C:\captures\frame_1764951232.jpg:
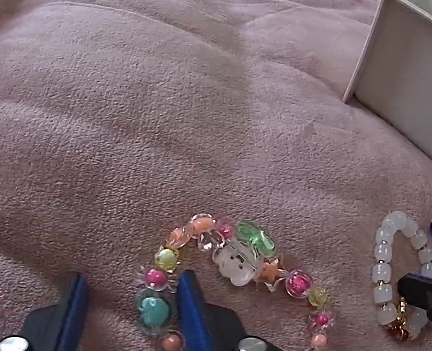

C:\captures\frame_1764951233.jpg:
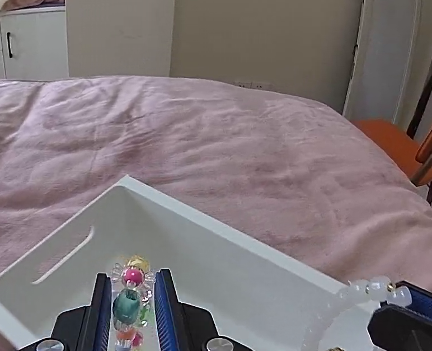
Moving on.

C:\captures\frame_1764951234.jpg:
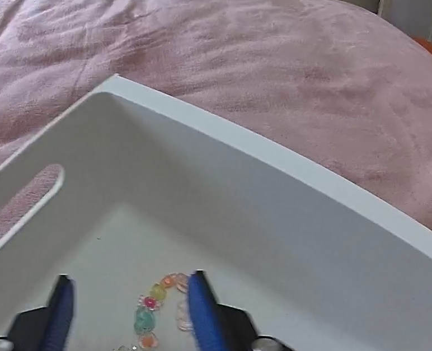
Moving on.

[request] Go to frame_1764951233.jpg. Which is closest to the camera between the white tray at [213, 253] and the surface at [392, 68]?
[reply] white tray at [213, 253]
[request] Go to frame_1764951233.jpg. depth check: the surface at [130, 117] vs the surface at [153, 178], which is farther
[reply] surface at [130, 117]
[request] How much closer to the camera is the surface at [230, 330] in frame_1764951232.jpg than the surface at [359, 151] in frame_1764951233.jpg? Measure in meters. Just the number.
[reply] 0.532
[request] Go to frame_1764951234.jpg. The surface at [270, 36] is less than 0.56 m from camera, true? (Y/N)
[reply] Y
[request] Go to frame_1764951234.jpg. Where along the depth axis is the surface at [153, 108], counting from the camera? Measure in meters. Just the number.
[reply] 0.162
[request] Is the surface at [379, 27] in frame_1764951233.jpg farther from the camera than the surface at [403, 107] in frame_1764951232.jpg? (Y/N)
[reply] Y
